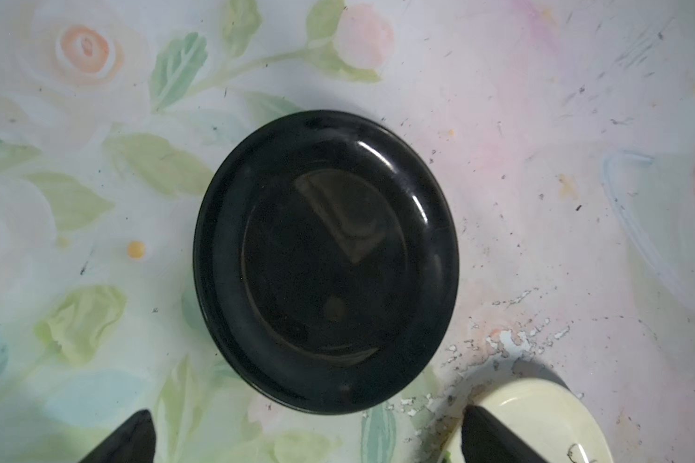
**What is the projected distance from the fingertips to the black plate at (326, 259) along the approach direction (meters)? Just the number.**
0.095

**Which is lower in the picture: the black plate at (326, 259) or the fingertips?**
The fingertips

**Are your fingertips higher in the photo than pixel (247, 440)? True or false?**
True

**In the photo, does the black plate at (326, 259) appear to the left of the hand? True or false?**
False

